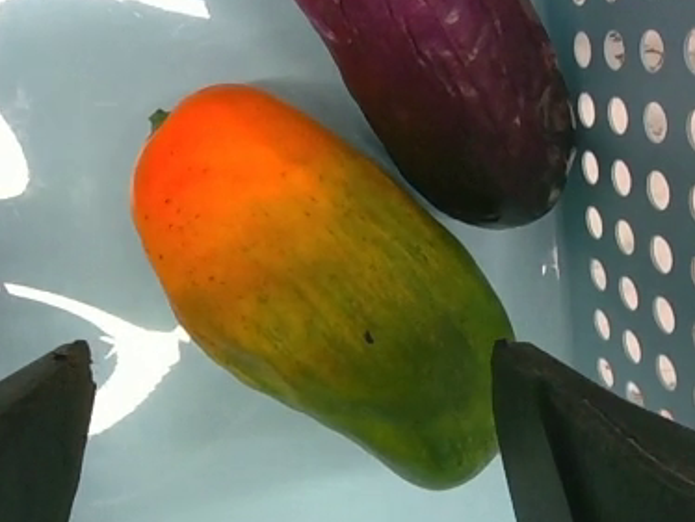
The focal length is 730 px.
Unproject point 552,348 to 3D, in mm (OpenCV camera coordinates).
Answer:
(63, 27, 225)

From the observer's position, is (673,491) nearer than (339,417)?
Yes

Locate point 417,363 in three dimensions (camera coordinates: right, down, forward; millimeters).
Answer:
(15, 23, 162)

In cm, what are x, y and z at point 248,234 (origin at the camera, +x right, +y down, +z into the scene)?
(-2.1, -0.5, 15.1)

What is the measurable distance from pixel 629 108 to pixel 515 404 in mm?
74

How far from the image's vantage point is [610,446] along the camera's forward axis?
0.092 meters

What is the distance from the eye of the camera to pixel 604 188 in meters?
0.183

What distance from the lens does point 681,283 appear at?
15.9 centimetres

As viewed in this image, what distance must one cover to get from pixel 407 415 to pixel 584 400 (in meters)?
0.063

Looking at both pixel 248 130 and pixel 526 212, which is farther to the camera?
pixel 526 212

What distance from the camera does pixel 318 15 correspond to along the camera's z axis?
0.143 meters

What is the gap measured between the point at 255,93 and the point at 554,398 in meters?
0.090

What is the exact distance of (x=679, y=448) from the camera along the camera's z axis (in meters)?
0.089

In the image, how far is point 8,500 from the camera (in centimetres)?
10.6

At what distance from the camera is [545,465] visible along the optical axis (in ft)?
0.390

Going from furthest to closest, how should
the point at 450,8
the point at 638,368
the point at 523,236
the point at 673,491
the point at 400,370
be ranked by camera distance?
the point at 523,236
the point at 638,368
the point at 400,370
the point at 450,8
the point at 673,491

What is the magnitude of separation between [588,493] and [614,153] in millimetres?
100

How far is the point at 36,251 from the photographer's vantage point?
0.202 m

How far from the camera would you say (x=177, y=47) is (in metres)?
0.191

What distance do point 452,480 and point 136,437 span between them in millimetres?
99

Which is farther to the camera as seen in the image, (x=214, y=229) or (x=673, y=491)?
(x=214, y=229)

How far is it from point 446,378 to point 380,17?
79 mm

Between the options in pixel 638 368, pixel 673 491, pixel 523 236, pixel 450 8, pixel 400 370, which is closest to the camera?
pixel 673 491
